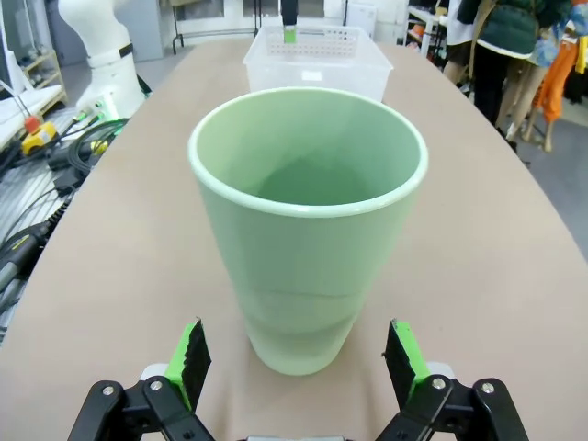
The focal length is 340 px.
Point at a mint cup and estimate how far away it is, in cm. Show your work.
Position in the image: (309, 174)
Edge pixels: (286, 88), (359, 310)
Size in pixels = sqrt((359 - 286)^2 + (310 - 88)^2) = 234 px
Physical size ≈ 10.9 cm
Distance = focal length * physical size / size in pixels = 340 * 10.9 / 234 = 15.8 cm
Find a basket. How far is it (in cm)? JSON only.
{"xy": [333, 57], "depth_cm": 64.7}
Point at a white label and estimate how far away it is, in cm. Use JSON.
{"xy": [309, 75], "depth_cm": 43.3}
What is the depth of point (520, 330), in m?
0.231
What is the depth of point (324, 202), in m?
0.183
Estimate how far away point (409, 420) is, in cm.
7.8
